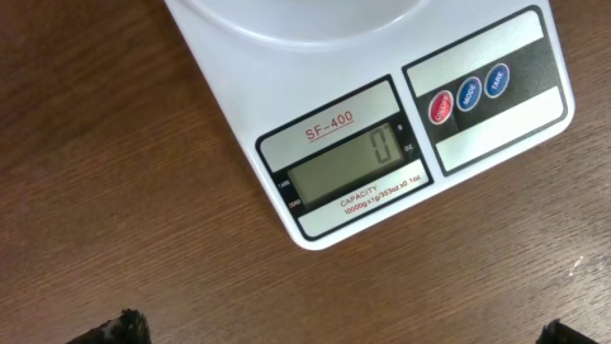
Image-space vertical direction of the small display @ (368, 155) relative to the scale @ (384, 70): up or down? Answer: down
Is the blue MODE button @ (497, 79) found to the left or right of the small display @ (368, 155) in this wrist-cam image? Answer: right
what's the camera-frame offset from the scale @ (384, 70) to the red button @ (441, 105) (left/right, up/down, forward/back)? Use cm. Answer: 2.7 cm to the right; 1.4 cm down; 0.8 cm forward
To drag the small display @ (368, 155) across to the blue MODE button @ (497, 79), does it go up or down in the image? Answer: up
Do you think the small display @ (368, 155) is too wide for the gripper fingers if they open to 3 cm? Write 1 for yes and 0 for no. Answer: 0
